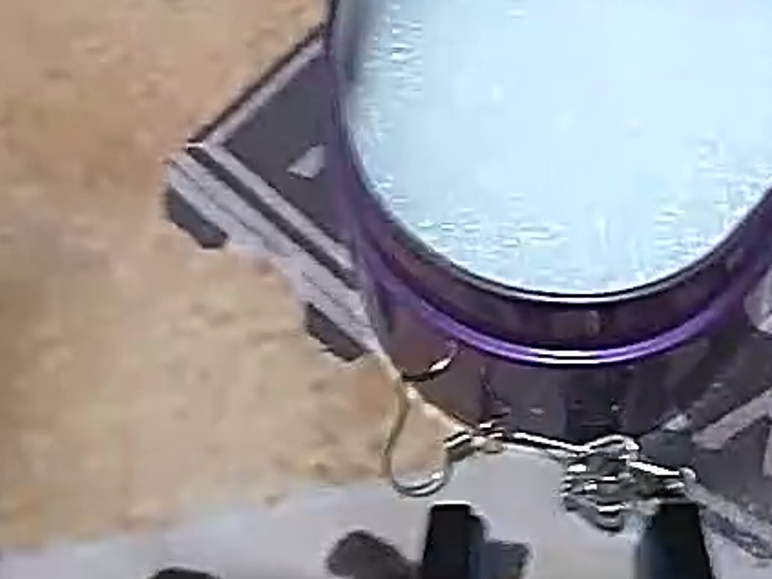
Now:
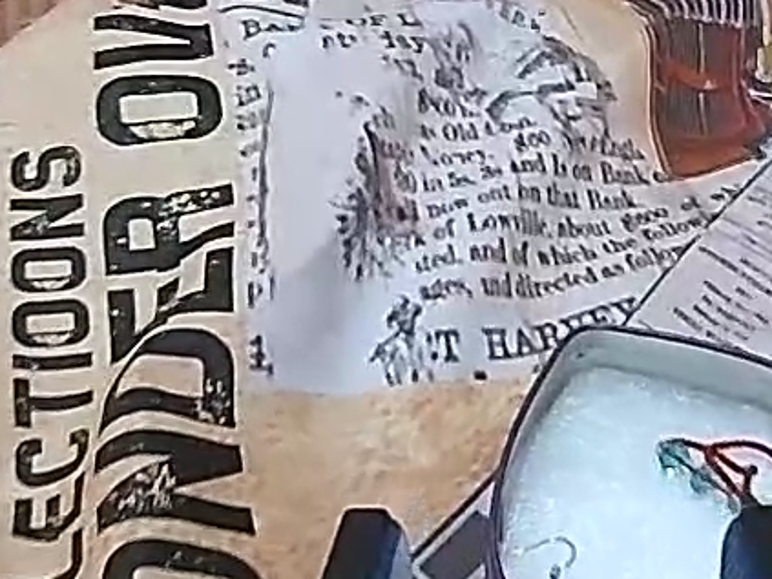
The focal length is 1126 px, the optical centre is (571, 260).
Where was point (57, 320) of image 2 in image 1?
out of view
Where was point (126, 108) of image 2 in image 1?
out of view
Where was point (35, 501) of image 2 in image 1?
out of view
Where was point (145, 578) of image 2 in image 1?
out of view
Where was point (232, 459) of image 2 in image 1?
out of view
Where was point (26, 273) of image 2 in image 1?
out of view
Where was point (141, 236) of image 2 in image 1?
out of view
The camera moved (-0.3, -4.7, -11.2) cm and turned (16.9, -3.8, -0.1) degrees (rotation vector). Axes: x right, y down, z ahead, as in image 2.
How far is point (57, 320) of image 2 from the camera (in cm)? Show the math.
Same point in image 1: out of view, so can't triangulate
Estimated depth: about 29.5 cm
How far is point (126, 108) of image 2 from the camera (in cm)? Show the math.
Same point in image 1: out of view, so can't triangulate
Estimated depth: about 33.9 cm
